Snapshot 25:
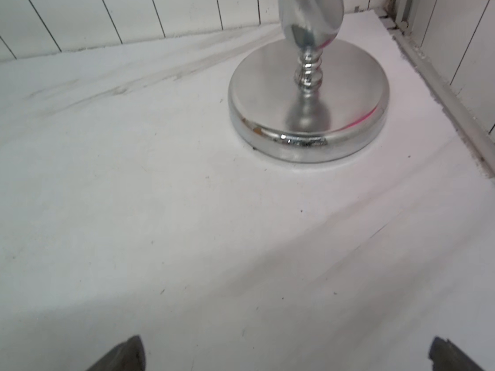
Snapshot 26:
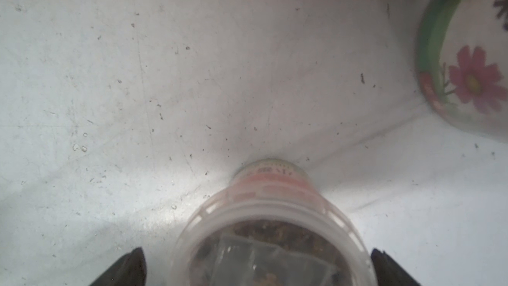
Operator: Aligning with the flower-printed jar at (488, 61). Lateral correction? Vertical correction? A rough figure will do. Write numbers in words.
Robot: Seven centimetres right, seven centimetres up
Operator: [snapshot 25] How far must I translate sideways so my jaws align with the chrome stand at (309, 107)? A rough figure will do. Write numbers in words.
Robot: Two centimetres right
